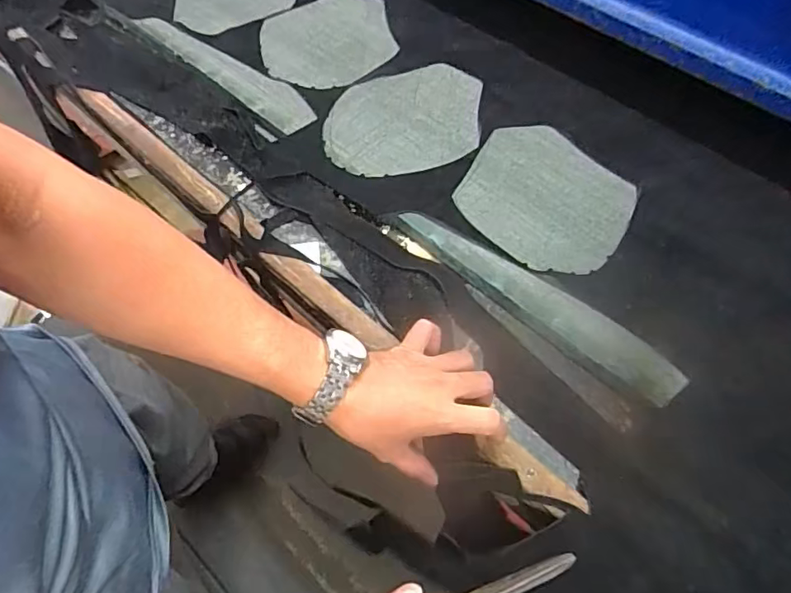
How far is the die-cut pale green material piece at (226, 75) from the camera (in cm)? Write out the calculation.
Edges: (155, 18), (305, 126)
Actual size ≈ 25.6 cm
Apparent size = sqrt((305 - 155)^2 + (126 - 18)^2) = 185 px
Focal length ≈ 540 px
Depth = focal length * actual size / apparent size = 540 * 25.6 / 185 = 74.7 cm
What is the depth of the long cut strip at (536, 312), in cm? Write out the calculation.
Edges: (398, 214), (679, 393)
Actual size ≈ 33.9 cm
Apparent size = sqrt((679 - 398)^2 + (393 - 214)^2) = 333 px
Depth = focal length * actual size / apparent size = 540 * 33.9 / 333 = 55.0 cm
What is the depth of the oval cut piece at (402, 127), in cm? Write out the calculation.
Edges: (322, 139), (480, 101)
Actual size ≈ 20.8 cm
Apparent size = sqrt((480 - 322)^2 + (139 - 101)^2) = 163 px
Depth = focal length * actual size / apparent size = 540 * 20.8 / 163 = 68.9 cm
